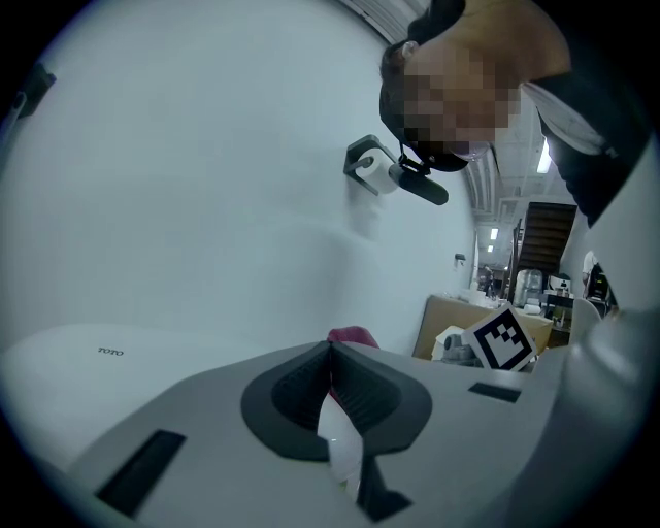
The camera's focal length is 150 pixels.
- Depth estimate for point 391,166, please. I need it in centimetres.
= 32.9
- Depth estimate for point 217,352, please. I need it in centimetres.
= 25.9
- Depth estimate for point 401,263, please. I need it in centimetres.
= 65.5
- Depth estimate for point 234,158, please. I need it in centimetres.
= 24.6
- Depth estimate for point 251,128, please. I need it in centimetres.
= 25.0
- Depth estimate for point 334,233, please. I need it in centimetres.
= 41.4
